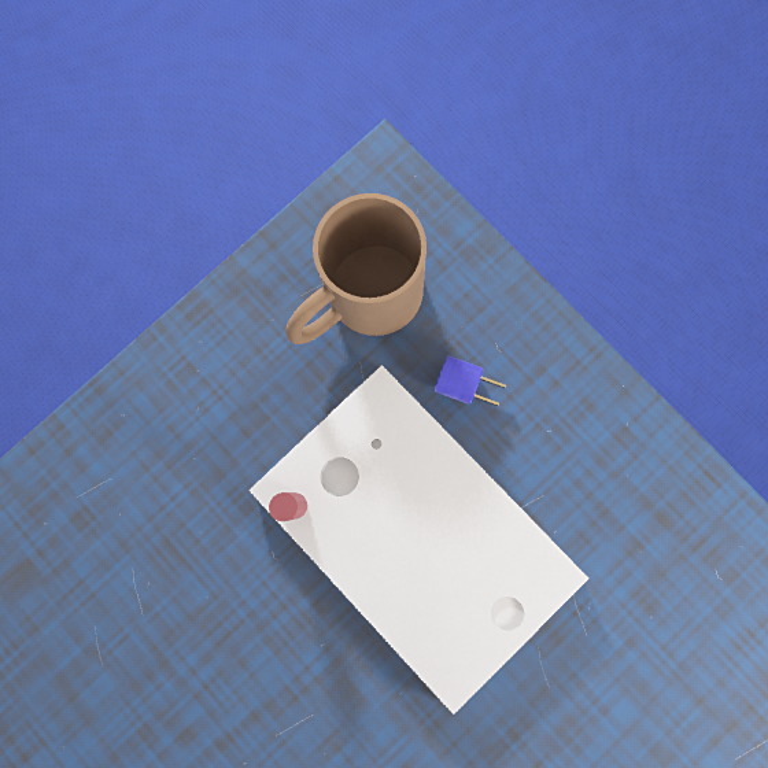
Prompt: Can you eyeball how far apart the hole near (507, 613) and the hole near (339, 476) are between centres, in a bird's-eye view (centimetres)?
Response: 14 cm.

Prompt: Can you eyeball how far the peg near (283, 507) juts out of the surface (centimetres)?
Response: 5 cm.

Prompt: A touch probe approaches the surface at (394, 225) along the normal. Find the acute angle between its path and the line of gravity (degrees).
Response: 90 deg.

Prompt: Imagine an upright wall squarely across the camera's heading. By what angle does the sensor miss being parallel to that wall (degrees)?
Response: 82 deg.

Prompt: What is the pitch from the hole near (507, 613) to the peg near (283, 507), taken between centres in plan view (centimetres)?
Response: 15 cm.

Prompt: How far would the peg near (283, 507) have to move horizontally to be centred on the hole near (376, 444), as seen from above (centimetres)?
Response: 7 cm.

